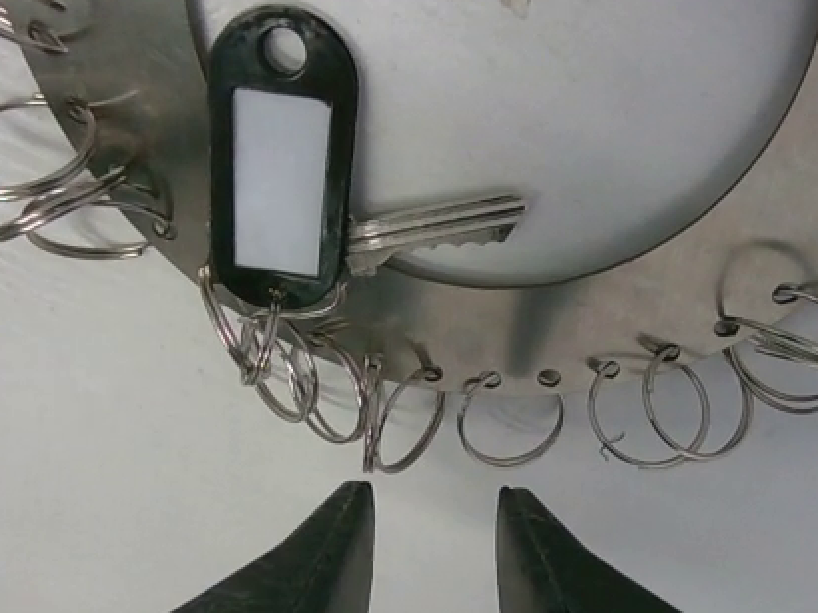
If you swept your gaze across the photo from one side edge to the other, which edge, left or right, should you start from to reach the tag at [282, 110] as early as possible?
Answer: Left.
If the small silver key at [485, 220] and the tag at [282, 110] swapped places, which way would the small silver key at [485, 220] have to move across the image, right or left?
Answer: Left.
